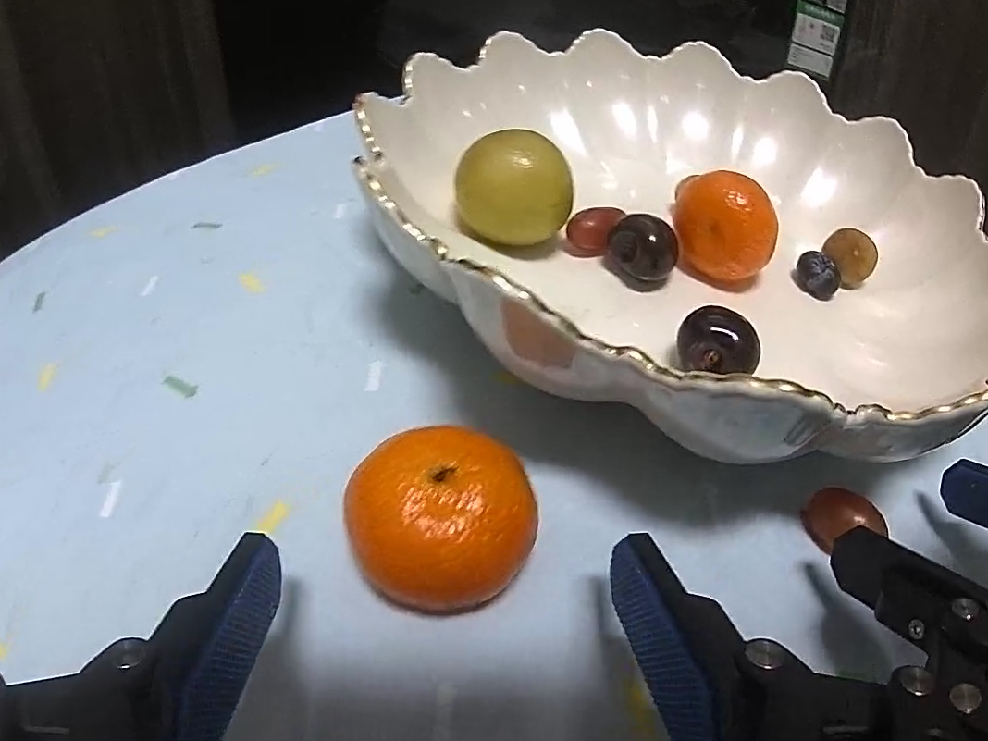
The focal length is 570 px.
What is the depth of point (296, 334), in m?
0.206
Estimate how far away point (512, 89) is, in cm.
26.0
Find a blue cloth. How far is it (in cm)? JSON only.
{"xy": [101, 339], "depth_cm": 20.7}
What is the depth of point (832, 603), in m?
0.127
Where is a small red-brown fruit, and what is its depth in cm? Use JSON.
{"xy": [843, 514], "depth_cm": 13.4}
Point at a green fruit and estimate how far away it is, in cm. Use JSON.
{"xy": [512, 188], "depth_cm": 19.9}
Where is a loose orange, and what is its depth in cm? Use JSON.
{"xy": [440, 516], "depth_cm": 12.0}
